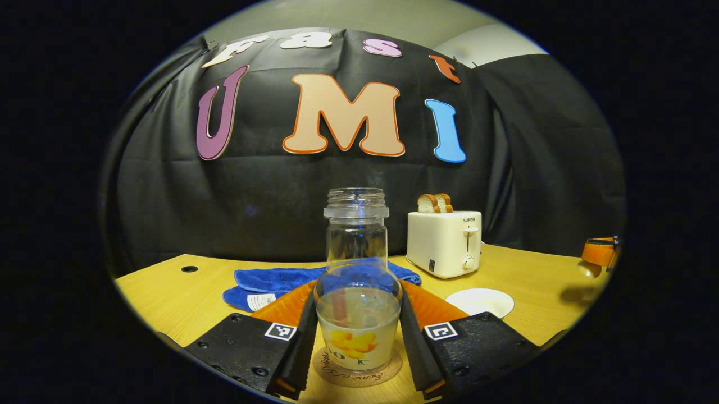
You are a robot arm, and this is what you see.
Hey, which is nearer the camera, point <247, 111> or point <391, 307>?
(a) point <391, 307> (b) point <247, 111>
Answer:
(a)
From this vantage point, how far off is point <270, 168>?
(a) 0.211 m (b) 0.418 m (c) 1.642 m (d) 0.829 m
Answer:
(b)
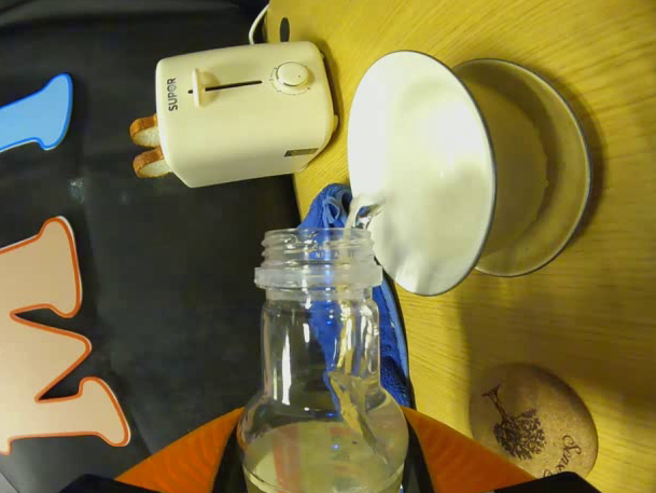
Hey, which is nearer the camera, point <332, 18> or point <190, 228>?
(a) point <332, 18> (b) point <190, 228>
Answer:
(a)
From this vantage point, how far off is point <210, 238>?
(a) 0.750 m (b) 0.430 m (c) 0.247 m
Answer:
(b)
